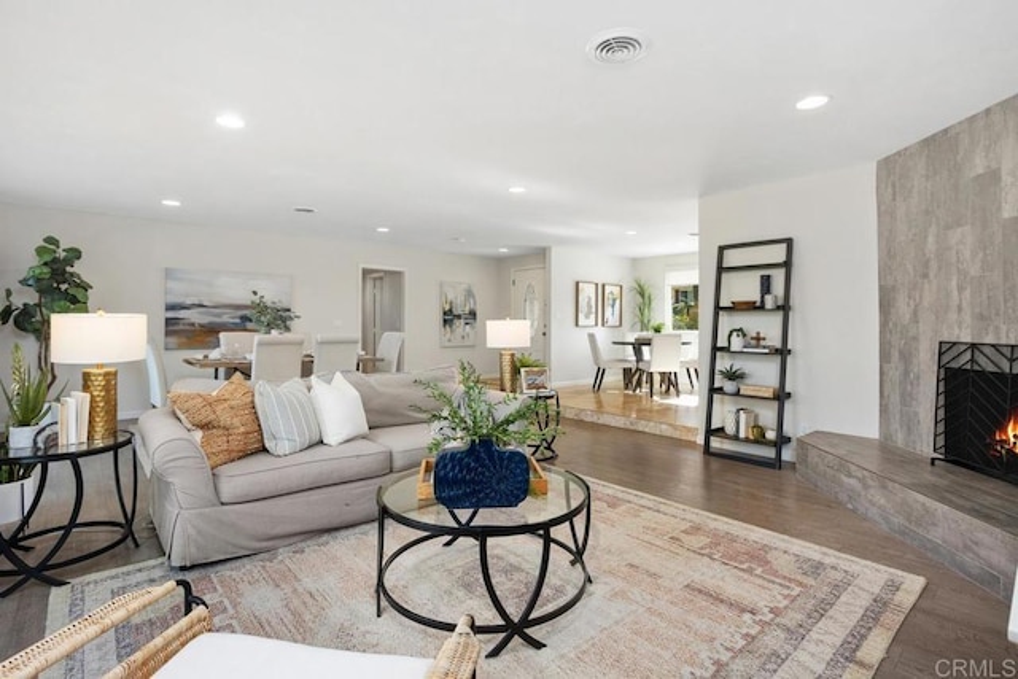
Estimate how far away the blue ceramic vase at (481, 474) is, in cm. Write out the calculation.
Edge pixels: (433, 474), (530, 474)
Actual size ≈ 40.3 cm
Size in pixels = 530 − 433 = 97 px
Focal length ≈ 520 px
Distance from the camera = focal length × actual size ÷ size in pixels = 520 × 40.3 ÷ 97 = 216.0 cm
